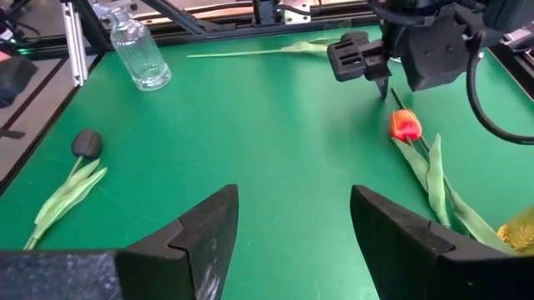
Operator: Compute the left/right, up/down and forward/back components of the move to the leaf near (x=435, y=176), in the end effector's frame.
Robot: Right 0.170 metres / down 0.073 metres / forward 0.171 metres
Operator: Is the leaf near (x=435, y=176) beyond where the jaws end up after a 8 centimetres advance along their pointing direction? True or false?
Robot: True
